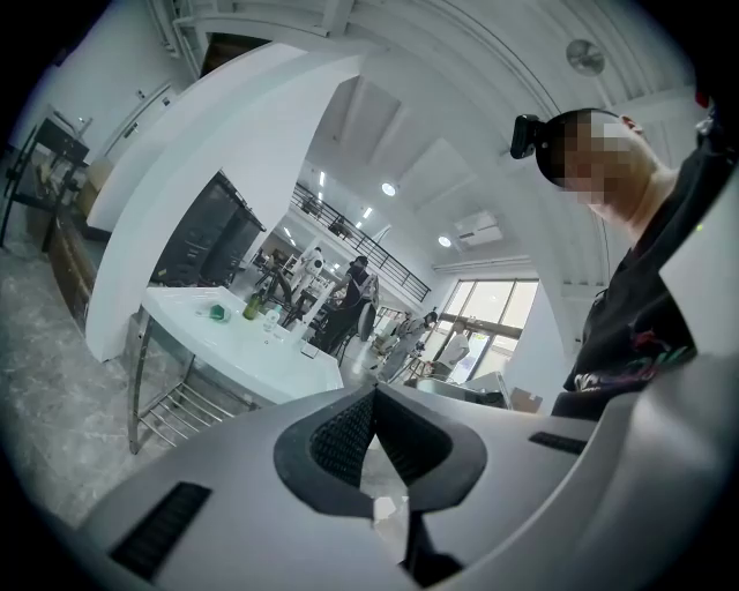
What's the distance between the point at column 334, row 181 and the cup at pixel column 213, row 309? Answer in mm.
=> 7427mm
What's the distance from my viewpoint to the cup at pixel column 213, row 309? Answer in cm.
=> 53cm
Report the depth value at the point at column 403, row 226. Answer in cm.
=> 701cm
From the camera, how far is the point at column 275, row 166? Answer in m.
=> 2.25m
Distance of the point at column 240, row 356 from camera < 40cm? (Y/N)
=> N
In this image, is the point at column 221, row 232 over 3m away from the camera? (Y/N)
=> N
